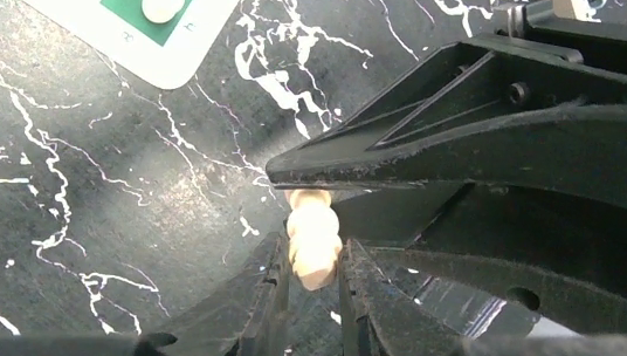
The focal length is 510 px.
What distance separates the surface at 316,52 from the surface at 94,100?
Measured point to point, the surface at 316,52 and the surface at 94,100 are 13.0 cm apart.
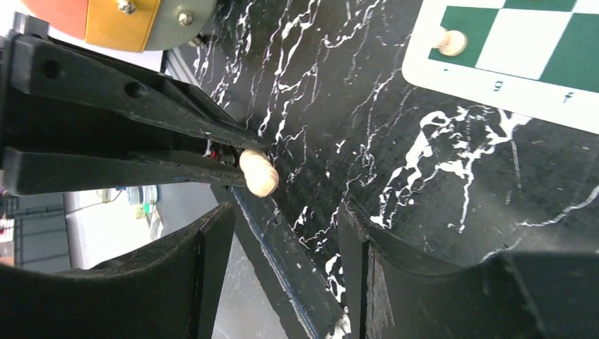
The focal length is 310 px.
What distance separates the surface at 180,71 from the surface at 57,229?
Measured point to point, the surface at 180,71 and the surface at 57,229 are 297.2 cm apart.
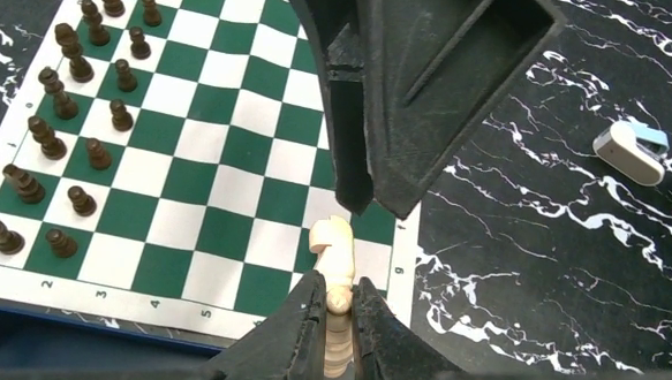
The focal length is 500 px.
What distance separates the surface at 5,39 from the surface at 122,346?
Measured point to point, the surface at 5,39 and the surface at 122,346 are 27.9 cm apart.
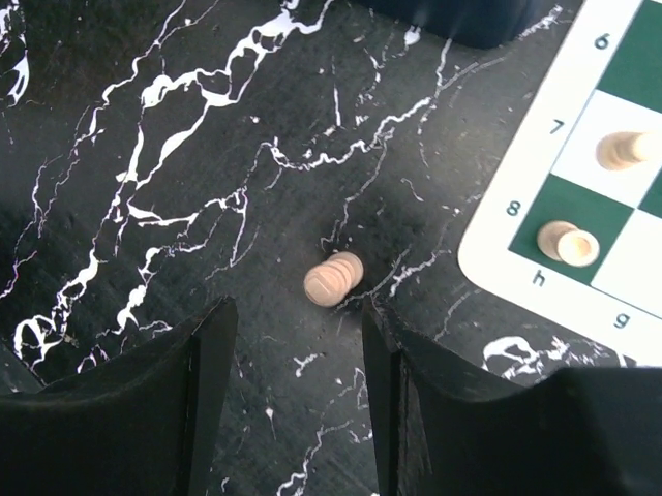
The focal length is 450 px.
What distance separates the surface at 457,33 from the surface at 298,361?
Measured point to point, the surface at 457,33 and the surface at 298,361 are 16.9 cm apart.
